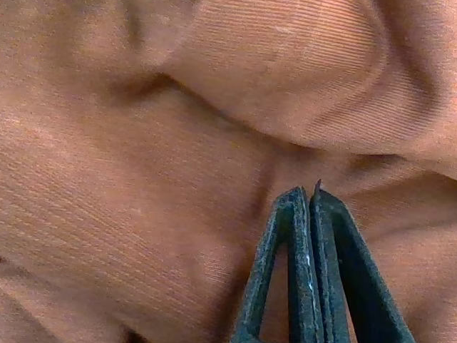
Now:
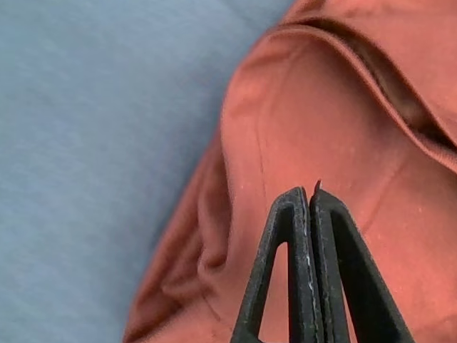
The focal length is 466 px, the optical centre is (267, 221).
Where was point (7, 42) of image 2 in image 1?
out of view
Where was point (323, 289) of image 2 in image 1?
on the gripper
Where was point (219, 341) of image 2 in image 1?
out of view
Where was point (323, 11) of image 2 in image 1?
out of view
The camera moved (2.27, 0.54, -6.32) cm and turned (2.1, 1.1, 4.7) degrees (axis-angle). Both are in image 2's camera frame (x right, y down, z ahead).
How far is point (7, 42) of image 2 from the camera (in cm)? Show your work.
Match in image 1: out of view, so can't triangulate
Depth ≈ 16.9 cm
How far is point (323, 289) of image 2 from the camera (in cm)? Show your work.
Match in image 1: it moves with the camera, so can't triangulate
Depth ≈ 9.3 cm
